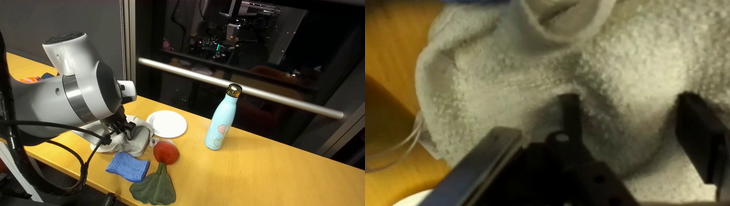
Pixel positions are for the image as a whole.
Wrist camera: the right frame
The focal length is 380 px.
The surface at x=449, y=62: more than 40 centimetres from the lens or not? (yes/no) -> No.
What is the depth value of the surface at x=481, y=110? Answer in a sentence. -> The depth is 15.5 centimetres.
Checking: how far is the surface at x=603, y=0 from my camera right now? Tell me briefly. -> 13.4 centimetres or so.
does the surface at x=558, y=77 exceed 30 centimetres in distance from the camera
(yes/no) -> No.
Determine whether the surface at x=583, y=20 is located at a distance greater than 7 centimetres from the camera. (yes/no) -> Yes.
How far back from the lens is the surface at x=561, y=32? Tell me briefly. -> Close to 13.8 centimetres.
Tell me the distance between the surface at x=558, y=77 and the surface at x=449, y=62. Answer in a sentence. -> My estimate is 4.6 centimetres.
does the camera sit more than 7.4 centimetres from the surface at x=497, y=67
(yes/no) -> Yes.
